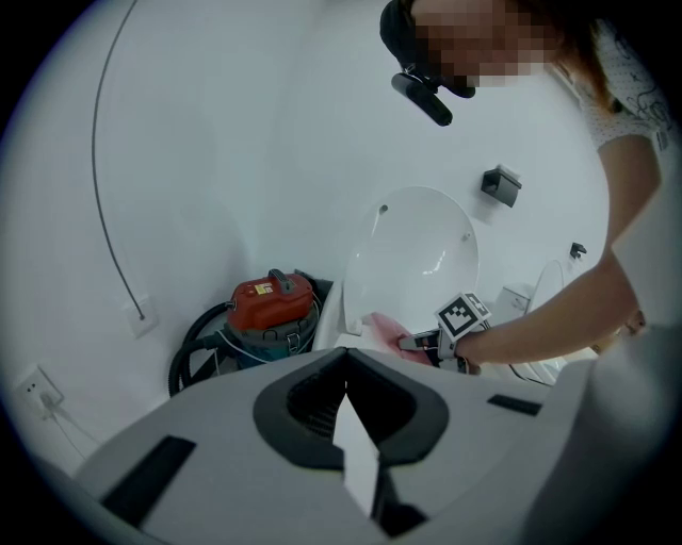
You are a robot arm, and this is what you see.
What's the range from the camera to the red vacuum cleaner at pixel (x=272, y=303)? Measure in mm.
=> Maybe 462 mm.
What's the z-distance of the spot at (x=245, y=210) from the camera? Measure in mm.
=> It's about 672 mm away.
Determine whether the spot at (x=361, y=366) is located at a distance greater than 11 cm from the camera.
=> No.
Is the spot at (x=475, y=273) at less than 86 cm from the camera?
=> Yes.
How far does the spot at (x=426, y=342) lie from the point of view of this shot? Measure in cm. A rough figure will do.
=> The depth is 29 cm.
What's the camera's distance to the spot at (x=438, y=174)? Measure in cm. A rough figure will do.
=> It's about 60 cm away.
